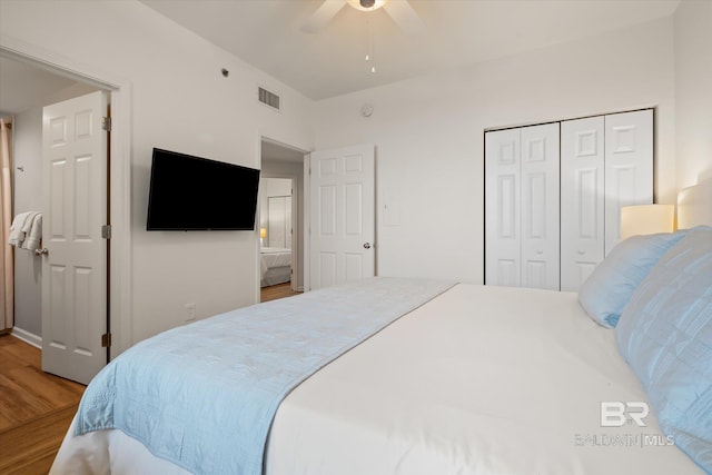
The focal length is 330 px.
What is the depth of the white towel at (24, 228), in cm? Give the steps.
Opposite edges: (28, 211), (14, 246)
Real span ~ 36.5 cm
Span in the image = sqrt((28 - 14)**2 + (246 - 211)**2) = 38 px
Distance = focal length * real span / span in the image = 330 * 36.5 / 38 = 317.0 cm
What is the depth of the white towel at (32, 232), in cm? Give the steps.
Opposite edges: (40, 212), (29, 250)
Real span ~ 37.0 cm
Span in the image = sqrt((40 - 29)**2 + (250 - 212)**2) = 40 px
Distance = focal length * real span / span in the image = 330 * 37.0 / 40 = 305.2 cm
